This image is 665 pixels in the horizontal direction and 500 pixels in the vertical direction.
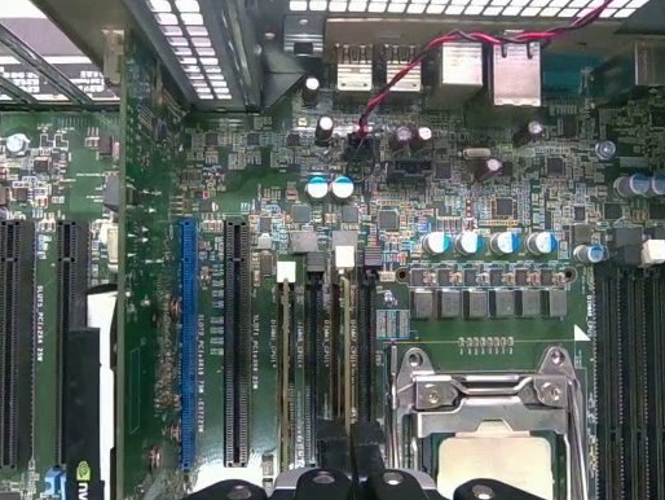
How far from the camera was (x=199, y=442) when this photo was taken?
19.1 centimetres

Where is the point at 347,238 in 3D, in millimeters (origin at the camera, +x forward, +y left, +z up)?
(192, -5, 4)

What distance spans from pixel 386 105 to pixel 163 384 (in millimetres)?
130

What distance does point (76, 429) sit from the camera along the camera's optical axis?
122 mm

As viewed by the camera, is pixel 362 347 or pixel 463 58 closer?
pixel 463 58

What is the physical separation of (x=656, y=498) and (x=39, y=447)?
0.24 metres

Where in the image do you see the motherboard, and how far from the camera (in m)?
(511, 176), 0.204 m

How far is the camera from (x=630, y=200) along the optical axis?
0.21 metres

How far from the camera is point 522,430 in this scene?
0.19 metres

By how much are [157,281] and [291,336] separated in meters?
0.06

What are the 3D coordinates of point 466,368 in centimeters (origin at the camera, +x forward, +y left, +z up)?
(20.0, -5.2, -4.6)

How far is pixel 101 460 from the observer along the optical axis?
0.12 meters

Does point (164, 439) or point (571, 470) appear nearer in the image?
point (164, 439)

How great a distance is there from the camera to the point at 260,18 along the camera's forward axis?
0.541ft

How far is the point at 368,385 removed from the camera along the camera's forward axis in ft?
0.64

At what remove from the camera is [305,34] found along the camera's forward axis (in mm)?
172

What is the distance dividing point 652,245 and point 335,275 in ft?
0.38

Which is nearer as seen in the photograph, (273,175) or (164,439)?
(164,439)
